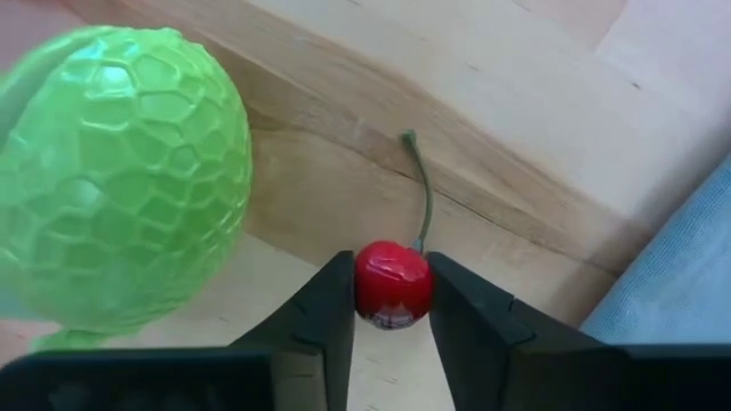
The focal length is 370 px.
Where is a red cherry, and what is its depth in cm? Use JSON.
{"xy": [393, 284], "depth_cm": 9.5}
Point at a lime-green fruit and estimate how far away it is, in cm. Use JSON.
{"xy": [120, 171], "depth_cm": 6.4}
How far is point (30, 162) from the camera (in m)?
0.061
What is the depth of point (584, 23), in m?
0.094
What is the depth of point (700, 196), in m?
0.099
